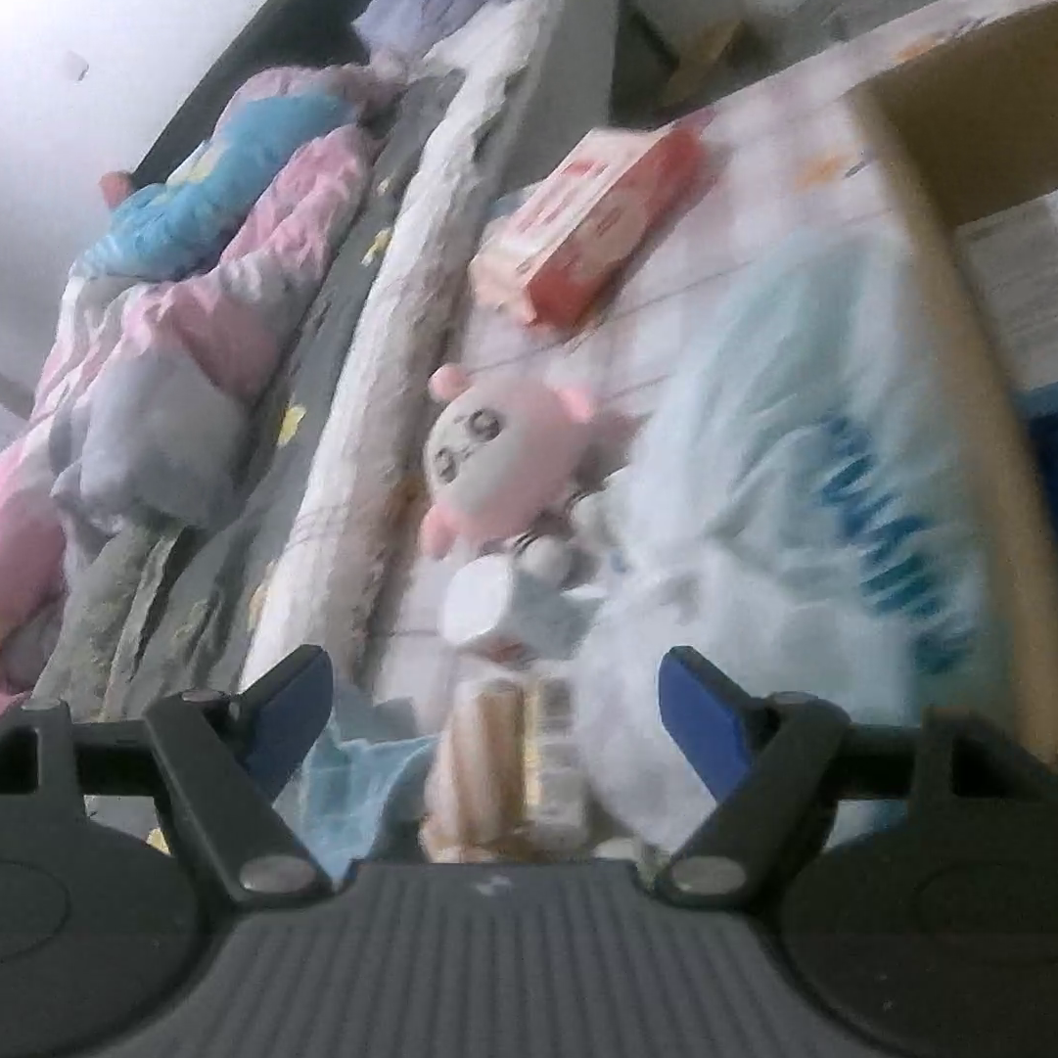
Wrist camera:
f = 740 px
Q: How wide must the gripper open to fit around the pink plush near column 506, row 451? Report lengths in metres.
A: 0.089 metres
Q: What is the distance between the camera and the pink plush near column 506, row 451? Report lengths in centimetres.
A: 39.7 centimetres
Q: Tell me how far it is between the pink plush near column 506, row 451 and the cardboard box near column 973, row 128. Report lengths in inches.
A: 11.4 inches
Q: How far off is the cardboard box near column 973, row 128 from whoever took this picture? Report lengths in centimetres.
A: 23.7 centimetres
